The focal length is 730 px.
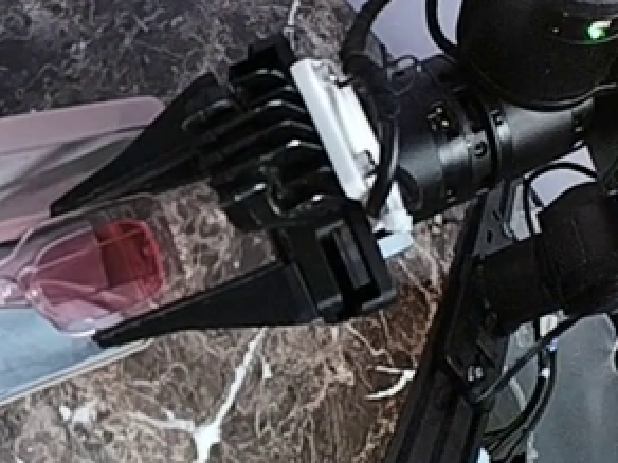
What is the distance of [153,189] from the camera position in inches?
10.38

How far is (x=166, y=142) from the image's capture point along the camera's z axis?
0.792 feet

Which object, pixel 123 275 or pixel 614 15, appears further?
pixel 123 275

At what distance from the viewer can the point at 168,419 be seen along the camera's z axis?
0.327m

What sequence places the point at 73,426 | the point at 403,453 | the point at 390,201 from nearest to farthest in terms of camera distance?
1. the point at 390,201
2. the point at 73,426
3. the point at 403,453

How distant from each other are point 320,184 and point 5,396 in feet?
0.533

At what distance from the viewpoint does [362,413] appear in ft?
1.411

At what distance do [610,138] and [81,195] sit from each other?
0.203 m

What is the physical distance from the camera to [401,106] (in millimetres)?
251

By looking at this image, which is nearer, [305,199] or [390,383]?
[305,199]

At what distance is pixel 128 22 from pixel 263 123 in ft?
0.920

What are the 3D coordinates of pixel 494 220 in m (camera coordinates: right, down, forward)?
(0.166, -0.008, 0.639)

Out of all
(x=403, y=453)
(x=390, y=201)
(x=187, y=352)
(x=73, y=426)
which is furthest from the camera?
(x=403, y=453)

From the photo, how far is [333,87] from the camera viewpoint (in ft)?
0.592

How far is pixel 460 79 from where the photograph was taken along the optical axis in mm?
255

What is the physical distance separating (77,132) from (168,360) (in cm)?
13.8

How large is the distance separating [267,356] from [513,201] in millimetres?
379

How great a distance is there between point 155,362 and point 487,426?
296 mm

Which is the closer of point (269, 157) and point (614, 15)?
point (269, 157)

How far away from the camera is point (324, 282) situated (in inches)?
9.31

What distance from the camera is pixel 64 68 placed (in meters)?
0.357

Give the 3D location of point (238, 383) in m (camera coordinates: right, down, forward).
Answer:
(-0.035, 0.078, 0.366)

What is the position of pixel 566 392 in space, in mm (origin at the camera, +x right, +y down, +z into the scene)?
(243, 148, 643)
